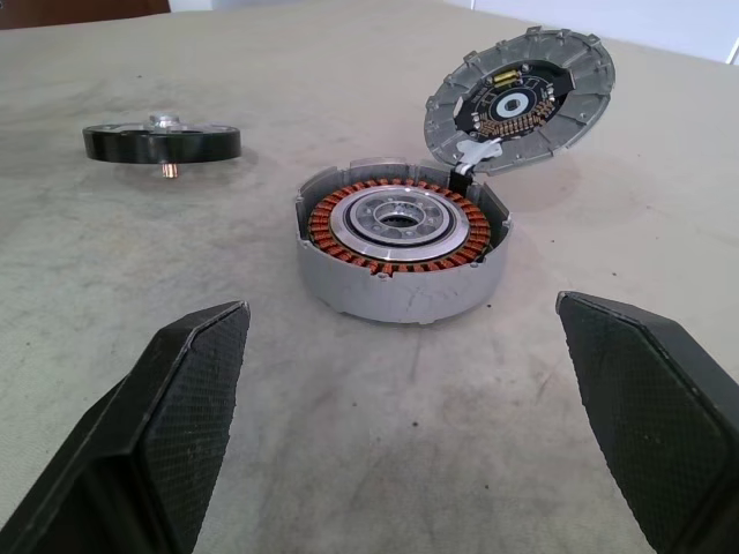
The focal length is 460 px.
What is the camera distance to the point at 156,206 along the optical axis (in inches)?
9.33

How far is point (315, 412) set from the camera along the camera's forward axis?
5.63 inches

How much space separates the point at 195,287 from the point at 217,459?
0.117 m

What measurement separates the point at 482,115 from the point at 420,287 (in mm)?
118

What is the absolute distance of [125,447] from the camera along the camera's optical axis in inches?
2.24

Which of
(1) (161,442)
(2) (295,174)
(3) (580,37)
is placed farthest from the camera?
(2) (295,174)

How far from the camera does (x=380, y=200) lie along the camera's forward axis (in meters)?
0.206

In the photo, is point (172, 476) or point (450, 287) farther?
point (450, 287)

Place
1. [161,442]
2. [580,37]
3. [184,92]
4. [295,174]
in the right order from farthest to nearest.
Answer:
[184,92]
[295,174]
[580,37]
[161,442]

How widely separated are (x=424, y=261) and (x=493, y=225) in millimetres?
42

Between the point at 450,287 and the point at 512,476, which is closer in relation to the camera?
the point at 512,476

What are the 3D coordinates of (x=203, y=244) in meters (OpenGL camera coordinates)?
(-0.075, 0.016, -0.210)

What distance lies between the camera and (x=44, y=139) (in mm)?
306

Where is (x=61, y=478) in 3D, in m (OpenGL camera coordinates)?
(-0.038, -0.025, -0.056)

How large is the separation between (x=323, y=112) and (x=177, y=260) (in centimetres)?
19.1

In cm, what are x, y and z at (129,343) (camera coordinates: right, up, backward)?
(-8.6, -2.4, -16.4)

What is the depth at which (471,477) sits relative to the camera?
126 mm

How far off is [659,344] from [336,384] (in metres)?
0.101

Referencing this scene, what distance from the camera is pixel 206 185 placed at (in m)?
0.252

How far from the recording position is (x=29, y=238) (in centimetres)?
21.7

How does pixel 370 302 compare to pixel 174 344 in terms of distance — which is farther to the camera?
pixel 370 302

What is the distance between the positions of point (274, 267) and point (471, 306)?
0.085m

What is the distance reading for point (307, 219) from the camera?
201mm
